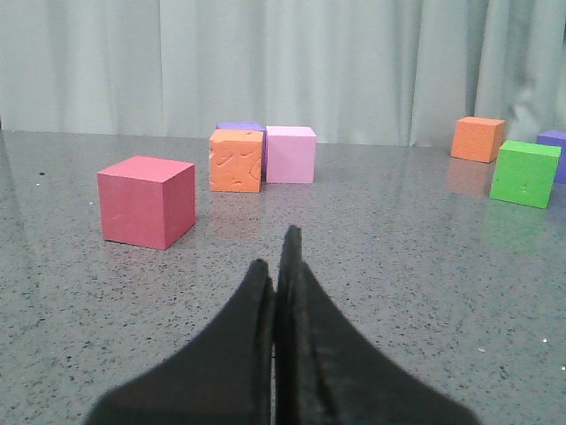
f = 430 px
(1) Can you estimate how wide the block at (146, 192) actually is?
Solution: ~8.0 centimeters
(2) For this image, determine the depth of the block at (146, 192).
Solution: ~35.2 centimeters
